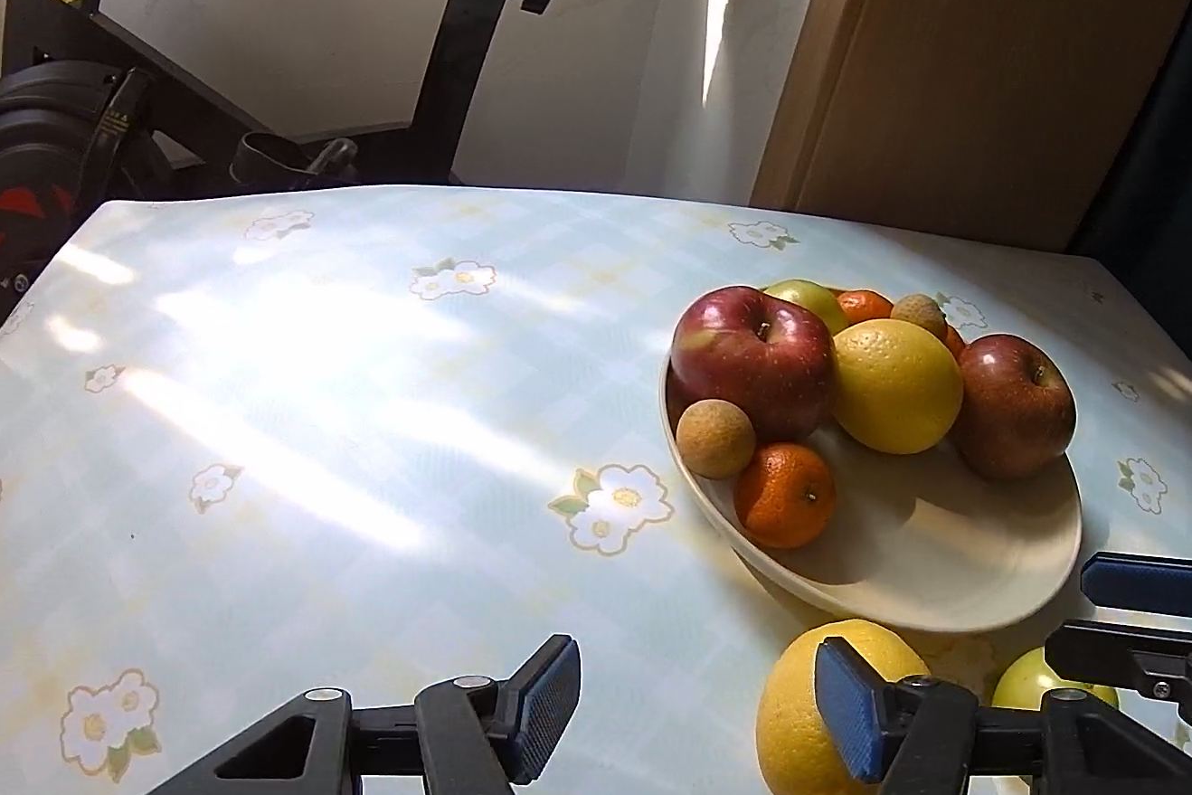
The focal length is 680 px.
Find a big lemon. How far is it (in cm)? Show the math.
Pixel: (900, 386)
Edges: (897, 319), (899, 453)
Size in the image = sqrt((899 - 897)**2 + (453 - 319)**2) = 134 px
True size ~ 5.7 cm
Depth = focal length * true size / size in the image = 680 * 5.7 / 134 = 28.9 cm
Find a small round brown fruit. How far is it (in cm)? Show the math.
Pixel: (714, 436)
Edges: (715, 399), (715, 478)
Size in the image = 478 - 399 = 79 px
True size ~ 2.7 cm
Depth = focal length * true size / size in the image = 680 * 2.7 / 79 = 23.2 cm
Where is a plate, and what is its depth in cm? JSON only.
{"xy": [925, 546], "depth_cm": 27.4}
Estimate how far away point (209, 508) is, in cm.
21.4
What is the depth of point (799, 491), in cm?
23.6
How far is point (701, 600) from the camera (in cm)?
24.1
